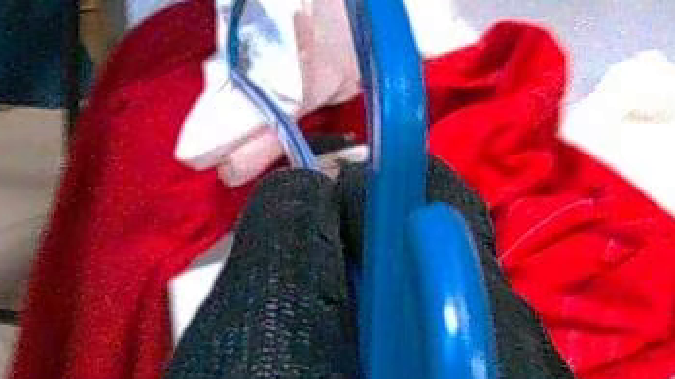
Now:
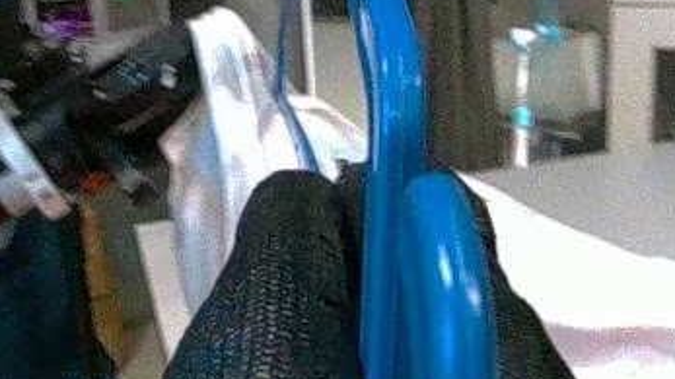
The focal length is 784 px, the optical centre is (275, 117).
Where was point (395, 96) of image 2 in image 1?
moved
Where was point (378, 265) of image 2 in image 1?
on the gripper
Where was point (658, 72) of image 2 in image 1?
out of view
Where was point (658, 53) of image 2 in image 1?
out of view
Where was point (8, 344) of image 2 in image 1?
out of view
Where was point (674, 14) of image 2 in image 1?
out of view
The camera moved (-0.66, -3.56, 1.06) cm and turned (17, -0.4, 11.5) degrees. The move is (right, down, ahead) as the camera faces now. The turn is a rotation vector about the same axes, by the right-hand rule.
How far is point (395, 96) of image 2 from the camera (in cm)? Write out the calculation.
Same point in image 1: it moved, so can't triangulate
Depth by eye: about 6.9 cm
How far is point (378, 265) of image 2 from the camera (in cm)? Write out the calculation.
Same point in image 1: it moves with the camera, so can't triangulate
Depth by eye: about 6.7 cm
